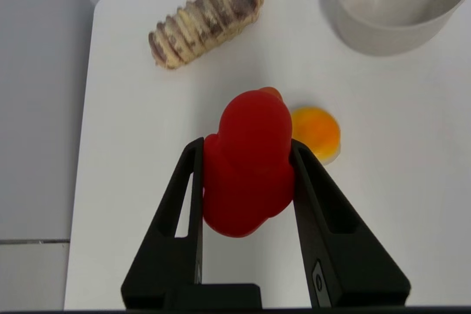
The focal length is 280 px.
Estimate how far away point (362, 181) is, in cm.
27.8
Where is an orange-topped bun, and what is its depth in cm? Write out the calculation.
Pixel: (315, 132)
Edge pixels: (293, 110), (339, 151)
Apparent size = √((339 − 293)² + (151 − 110)²) = 62 px
True size ≈ 5.9 cm
Depth = focal length × true size ÷ apparent size = 280 × 5.9 ÷ 62 = 26.6 cm
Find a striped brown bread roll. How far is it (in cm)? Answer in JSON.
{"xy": [205, 30], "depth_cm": 34.0}
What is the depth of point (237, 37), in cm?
36.7
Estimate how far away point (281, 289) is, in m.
0.270
